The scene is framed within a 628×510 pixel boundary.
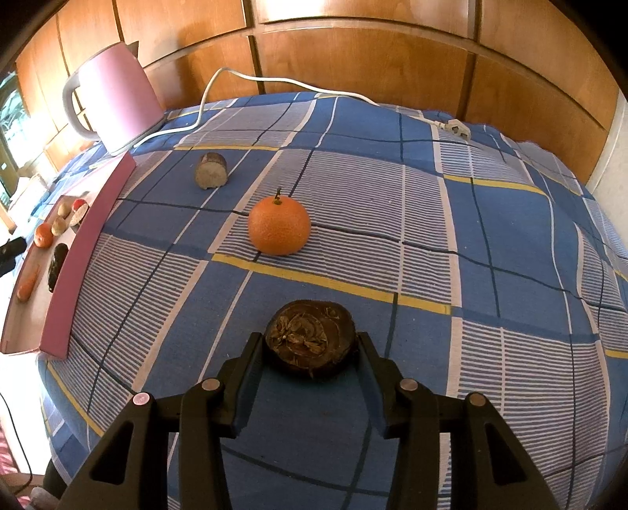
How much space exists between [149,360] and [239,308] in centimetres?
6.9

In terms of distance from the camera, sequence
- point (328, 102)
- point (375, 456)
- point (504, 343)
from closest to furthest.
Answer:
point (375, 456) → point (504, 343) → point (328, 102)

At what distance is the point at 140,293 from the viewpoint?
0.484 feet

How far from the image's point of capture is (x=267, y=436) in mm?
96

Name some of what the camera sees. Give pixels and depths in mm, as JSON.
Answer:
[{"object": "blue checked cloth", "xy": [491, 220], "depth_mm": 171}, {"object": "dark round fruit", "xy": [311, 337], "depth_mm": 103}]

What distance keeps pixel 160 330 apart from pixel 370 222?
0.165m

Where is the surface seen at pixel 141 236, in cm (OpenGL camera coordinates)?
(-15.5, 3.5, -18.2)

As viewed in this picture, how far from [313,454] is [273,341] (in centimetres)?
5.9

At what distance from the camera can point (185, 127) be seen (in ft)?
1.028

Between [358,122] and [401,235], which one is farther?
[358,122]

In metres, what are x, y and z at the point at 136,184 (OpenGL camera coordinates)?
(-0.218, 0.113, -0.234)

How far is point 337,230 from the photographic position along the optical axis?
17.1cm

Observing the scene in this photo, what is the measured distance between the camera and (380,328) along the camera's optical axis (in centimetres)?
12.8

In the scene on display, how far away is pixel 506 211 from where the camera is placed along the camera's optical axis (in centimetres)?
17.2

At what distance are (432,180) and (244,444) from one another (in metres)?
0.256

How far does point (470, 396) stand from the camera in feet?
0.204

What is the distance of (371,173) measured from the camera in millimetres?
208

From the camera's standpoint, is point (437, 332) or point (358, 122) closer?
point (437, 332)
